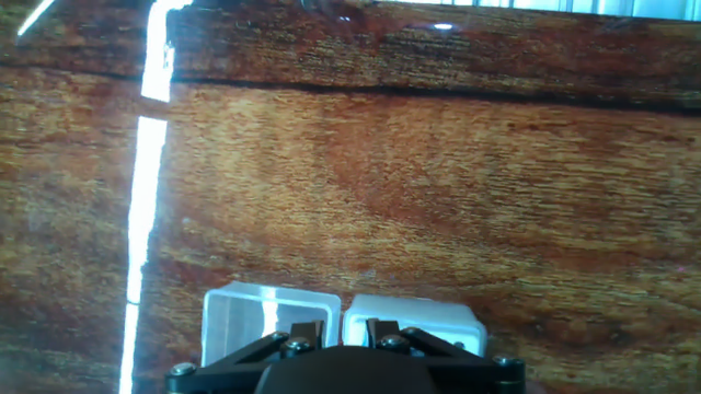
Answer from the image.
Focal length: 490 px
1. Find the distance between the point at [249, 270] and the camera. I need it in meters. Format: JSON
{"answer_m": 0.36}
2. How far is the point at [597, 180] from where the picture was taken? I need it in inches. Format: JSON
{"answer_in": 13}
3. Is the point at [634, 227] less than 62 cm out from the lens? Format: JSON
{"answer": true}
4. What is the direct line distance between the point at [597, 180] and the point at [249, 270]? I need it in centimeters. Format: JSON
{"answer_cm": 25}
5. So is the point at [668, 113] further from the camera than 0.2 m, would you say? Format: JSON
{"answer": true}
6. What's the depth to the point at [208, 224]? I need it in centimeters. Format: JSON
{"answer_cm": 36}
